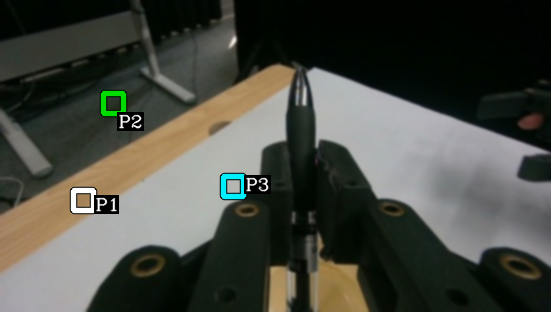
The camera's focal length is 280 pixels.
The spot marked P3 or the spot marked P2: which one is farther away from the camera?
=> spot marked P2
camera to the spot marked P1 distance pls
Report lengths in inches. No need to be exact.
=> 14
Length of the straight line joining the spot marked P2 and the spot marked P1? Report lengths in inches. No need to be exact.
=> 57
